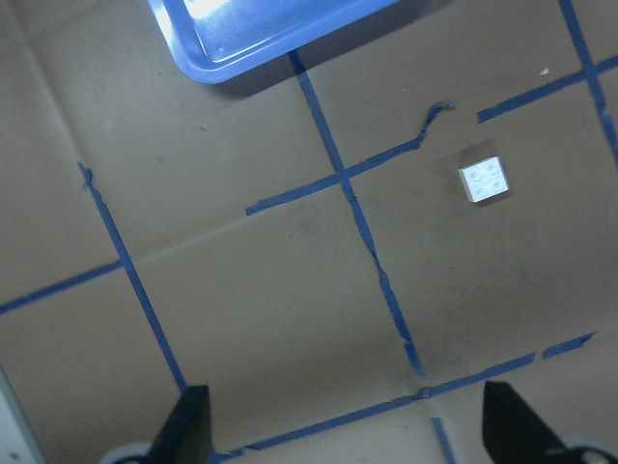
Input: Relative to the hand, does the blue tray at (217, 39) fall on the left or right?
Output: left
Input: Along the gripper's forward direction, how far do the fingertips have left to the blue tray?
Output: about 11.5 inches
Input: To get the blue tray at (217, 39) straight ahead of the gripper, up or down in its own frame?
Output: up
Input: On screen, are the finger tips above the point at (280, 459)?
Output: yes
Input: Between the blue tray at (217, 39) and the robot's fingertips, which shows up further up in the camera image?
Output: the blue tray at (217, 39)
